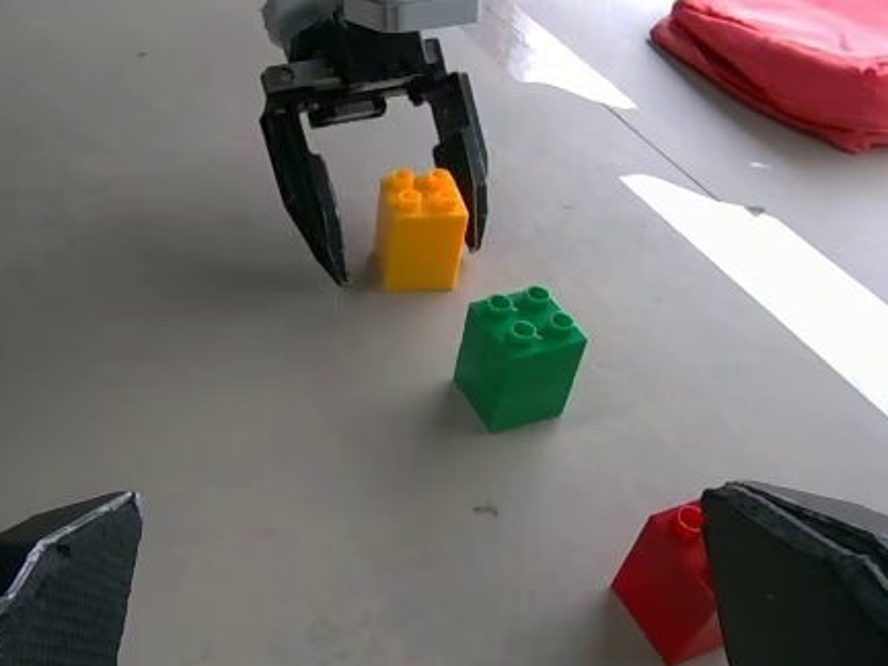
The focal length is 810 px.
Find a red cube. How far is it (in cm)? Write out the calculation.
Position in the image: (671, 584)
Edge pixels: (652, 515), (674, 665)
Apparent size = √((674 − 652)² + (665 − 515)²) = 152 px
True size ≈ 4.3 cm
Depth = focal length × true size ÷ apparent size = 810 × 4.3 ÷ 152 = 22.9 cm
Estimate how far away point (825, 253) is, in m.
0.387
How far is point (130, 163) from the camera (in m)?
0.387
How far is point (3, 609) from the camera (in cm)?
6.7
